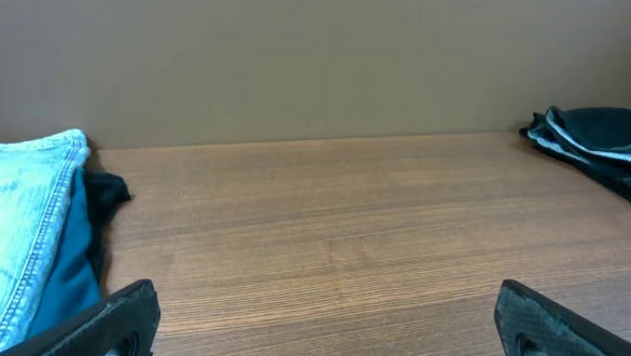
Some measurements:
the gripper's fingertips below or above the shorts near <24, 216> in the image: below
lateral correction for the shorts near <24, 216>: left
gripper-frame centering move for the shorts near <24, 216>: 0.286 m to the left, then 0.106 m down
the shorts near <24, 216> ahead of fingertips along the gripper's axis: 0.201 m
